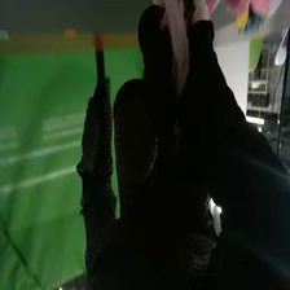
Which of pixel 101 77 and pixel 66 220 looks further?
pixel 66 220

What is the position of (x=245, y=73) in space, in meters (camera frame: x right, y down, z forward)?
(1.234, -0.497, 1.809)

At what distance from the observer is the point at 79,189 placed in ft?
4.028

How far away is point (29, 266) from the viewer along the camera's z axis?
1144mm

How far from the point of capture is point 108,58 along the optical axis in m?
1.177

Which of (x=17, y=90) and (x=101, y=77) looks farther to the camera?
(x=17, y=90)

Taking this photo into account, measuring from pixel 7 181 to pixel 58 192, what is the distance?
31.1 centimetres

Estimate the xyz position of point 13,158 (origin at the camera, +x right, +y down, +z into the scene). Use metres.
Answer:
(-0.906, 0.057, 0.988)

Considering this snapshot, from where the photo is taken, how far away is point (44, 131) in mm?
1047

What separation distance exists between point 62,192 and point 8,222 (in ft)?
1.150

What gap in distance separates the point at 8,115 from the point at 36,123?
0.153 meters

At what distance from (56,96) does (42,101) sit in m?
0.091

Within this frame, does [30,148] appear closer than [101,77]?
No

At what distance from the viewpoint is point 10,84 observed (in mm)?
941

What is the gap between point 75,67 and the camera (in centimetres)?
107.8

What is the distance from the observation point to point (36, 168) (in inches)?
41.68

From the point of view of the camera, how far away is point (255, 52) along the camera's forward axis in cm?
185.9
